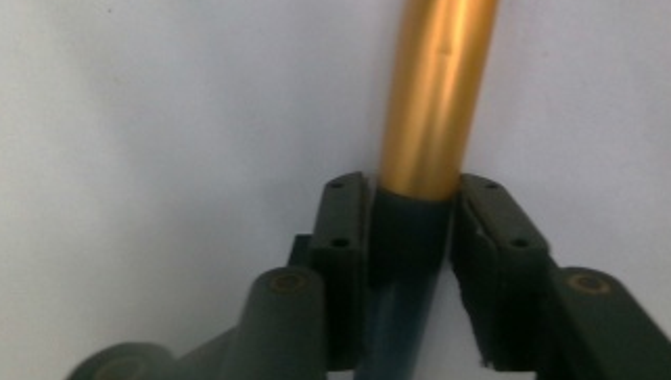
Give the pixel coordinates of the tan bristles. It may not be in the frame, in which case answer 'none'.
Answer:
none
Is there a makeup brush in this image? (yes/no)
Answer:
Yes
Find the distance between the surface at column 573, row 24 and the camera. Spell it out.
Answer:
Nine centimetres
